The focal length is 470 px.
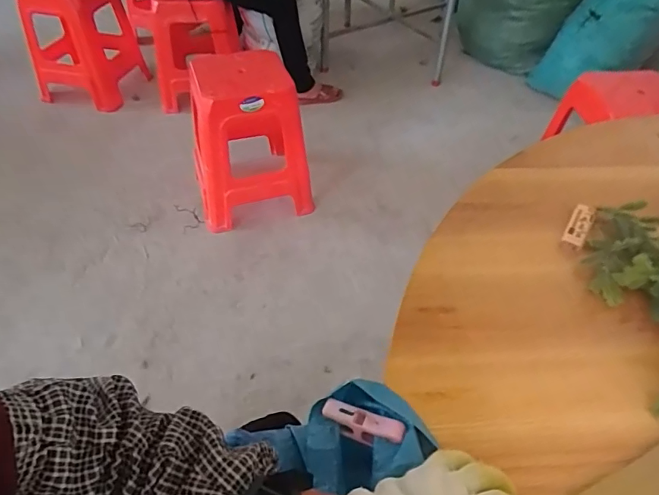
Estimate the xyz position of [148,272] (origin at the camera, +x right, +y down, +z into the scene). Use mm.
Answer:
(-557, 76, 1448)

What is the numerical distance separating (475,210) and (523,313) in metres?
0.15

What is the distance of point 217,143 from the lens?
137.3 cm

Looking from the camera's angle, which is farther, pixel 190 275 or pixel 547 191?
pixel 190 275

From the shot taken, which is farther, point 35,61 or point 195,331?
point 35,61

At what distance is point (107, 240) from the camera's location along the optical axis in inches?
61.92

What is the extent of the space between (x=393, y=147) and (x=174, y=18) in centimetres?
95.3

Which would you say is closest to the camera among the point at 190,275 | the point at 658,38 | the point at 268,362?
the point at 268,362

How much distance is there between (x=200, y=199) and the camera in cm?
150.5

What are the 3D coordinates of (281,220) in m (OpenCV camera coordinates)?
(-0.161, -0.090, 1.572)

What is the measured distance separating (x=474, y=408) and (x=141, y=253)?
131.3 centimetres

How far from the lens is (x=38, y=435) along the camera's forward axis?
0.980ft

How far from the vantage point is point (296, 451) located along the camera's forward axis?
43.9cm

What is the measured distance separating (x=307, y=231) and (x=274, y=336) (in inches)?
16.00

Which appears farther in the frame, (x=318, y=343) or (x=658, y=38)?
(x=658, y=38)

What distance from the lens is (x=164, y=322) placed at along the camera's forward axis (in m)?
1.32

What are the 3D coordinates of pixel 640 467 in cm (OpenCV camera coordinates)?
(24.1, 17.1, 36.6)

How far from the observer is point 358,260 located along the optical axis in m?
1.49

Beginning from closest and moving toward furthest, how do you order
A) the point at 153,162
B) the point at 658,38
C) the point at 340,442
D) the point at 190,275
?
the point at 340,442 < the point at 190,275 < the point at 153,162 < the point at 658,38

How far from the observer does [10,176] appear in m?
1.70

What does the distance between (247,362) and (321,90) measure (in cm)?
132.4

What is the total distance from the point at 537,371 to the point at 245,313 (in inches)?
39.53

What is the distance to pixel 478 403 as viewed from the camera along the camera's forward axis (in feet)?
1.35
